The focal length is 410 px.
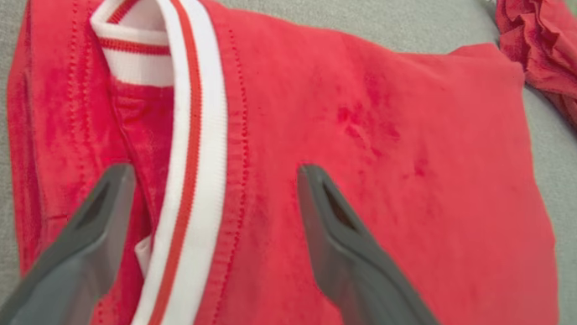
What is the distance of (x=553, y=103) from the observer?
1.223ft

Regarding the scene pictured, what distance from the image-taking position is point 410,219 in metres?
0.137

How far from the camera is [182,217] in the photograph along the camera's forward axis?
0.325 ft

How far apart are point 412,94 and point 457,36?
0.194 m

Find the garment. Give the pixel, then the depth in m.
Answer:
(378, 143), 0.138 m

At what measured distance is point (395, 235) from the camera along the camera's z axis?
13.3cm

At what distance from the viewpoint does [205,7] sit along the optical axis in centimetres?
11.6

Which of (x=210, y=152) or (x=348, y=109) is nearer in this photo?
(x=210, y=152)

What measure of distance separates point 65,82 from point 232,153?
5.1 cm

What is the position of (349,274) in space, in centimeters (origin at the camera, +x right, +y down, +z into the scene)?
(1.0, 2.0, 7.5)

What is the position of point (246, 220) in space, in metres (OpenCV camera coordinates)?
(-0.011, 0.015, 0.107)

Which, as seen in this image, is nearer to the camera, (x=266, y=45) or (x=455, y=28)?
(x=266, y=45)

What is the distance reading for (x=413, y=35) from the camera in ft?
0.901

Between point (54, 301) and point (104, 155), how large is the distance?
0.176ft

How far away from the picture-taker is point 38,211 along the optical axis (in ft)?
0.332

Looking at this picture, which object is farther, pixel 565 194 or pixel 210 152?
pixel 565 194

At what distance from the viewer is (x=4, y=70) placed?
0.361ft

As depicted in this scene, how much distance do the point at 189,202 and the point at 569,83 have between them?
1.154ft
